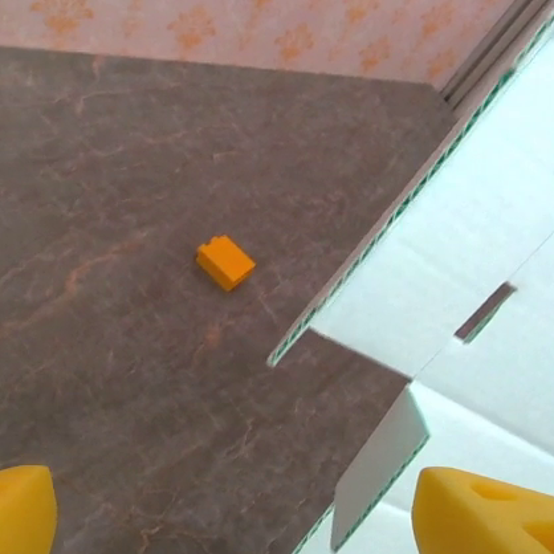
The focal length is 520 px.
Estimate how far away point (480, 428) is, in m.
0.15
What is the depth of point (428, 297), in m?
0.13
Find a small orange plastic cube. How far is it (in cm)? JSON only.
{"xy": [224, 261], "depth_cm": 43.2}
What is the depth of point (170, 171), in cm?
49.0
